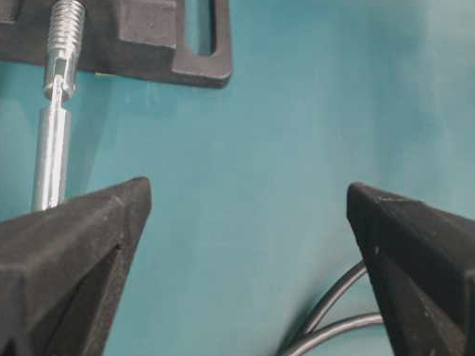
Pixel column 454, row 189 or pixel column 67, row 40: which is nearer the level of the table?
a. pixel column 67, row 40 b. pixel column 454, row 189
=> b
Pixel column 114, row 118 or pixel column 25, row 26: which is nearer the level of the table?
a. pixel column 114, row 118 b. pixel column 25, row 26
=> a
